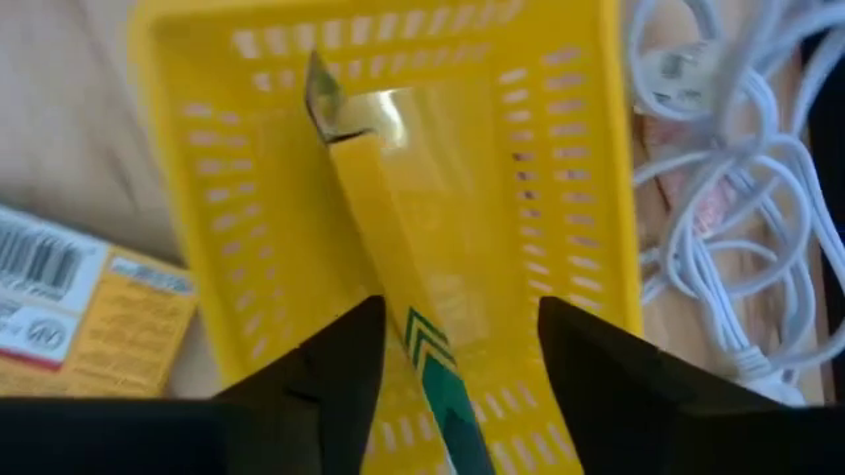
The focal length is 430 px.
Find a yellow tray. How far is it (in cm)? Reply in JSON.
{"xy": [555, 198], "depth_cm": 14.1}
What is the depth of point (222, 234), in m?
0.106
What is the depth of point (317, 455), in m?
0.061
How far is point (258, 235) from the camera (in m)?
0.129
